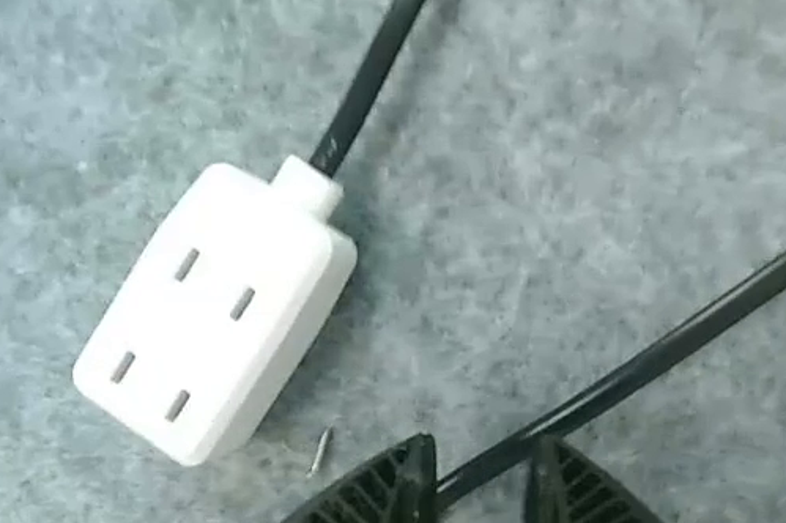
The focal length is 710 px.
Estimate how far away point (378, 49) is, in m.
0.13
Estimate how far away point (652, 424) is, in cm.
13.2
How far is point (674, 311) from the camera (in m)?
0.13
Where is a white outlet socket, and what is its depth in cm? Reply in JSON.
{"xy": [215, 331], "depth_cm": 12.3}
